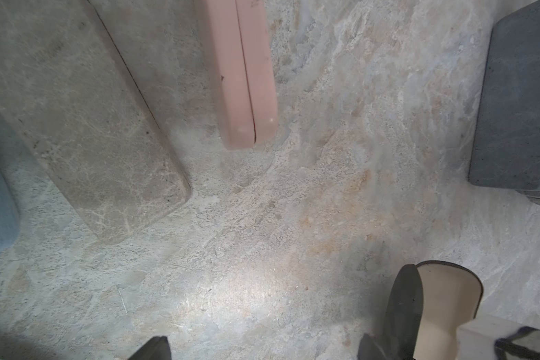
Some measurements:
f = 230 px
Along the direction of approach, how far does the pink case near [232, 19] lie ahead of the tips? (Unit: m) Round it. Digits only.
0.08
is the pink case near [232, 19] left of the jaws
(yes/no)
Yes.
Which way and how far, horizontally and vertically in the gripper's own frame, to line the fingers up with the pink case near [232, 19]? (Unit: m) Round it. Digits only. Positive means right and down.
-0.02, -0.12
